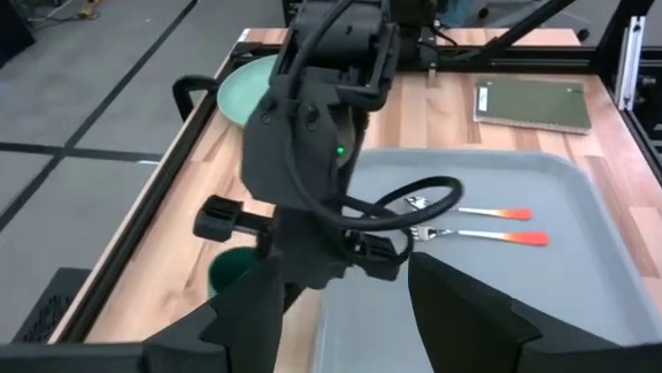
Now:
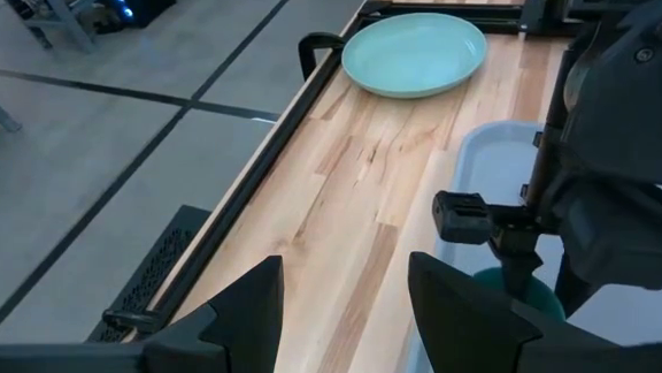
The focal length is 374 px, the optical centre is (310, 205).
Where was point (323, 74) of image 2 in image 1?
[200, 116]
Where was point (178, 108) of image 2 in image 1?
[50, 157]
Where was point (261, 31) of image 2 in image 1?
[139, 71]
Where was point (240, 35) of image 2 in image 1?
[116, 75]
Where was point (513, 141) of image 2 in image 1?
[385, 165]
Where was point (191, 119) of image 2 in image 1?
[66, 168]
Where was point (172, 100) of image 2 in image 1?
[42, 149]
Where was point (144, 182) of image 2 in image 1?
[12, 245]
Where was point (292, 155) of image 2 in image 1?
[175, 201]
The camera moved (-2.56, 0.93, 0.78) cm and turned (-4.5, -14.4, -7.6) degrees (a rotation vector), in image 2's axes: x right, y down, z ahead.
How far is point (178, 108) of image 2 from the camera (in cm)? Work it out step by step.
In image 1: (50, 157)
Lens distortion: small
Corrected for the turn = (50, 157) rotated by (4.5, 14.4, 7.6) degrees = (177, 110)
Shift in y = 110 − 108 = 2 px, too small to triangulate
Depth ≈ 240.6 cm
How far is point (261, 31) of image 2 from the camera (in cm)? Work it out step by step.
In image 1: (139, 71)
Lens distortion: small
Corrected for the turn = (139, 71) rotated by (4.5, 14.4, 7.6) degrees = (259, 33)
Shift in x = 259 − 261 = -2 px, too small to triangulate
Depth ≈ 285.4 cm
